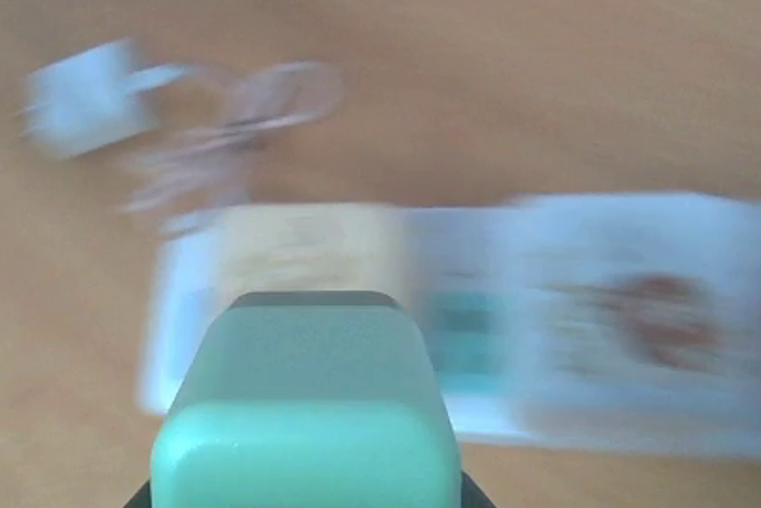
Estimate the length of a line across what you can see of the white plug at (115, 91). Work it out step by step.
Actual size ≈ 7.5 cm
Endpoints: (29, 124), (181, 66)
Size in pixels = √((181 - 29)² + (124 - 66)²) = 163 px
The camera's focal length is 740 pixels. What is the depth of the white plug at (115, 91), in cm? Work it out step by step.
Distance = focal length × actual size / size in pixels = 740 × 7.5 / 163 = 34.0 cm
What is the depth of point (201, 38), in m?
0.35
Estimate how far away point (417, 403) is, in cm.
6.2
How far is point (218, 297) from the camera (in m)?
0.20
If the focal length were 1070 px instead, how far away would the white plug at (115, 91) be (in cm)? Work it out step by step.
Distance = focal length × actual size / size in pixels = 1070 × 7.5 / 163 = 49.2 cm
